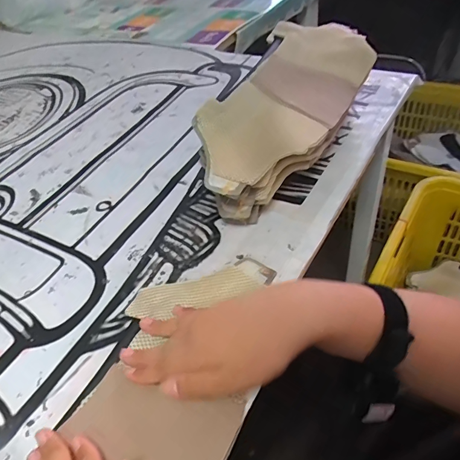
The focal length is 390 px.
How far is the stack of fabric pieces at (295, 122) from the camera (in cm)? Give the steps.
Opposite edges: (355, 30), (209, 190)
Actual span ≈ 26.6 cm
Span in the image = √((355 - 209)² + (190 - 30)²) = 217 px
Distance = focal length × actual span / span in the image = 390 × 26.6 / 217 = 47.8 cm
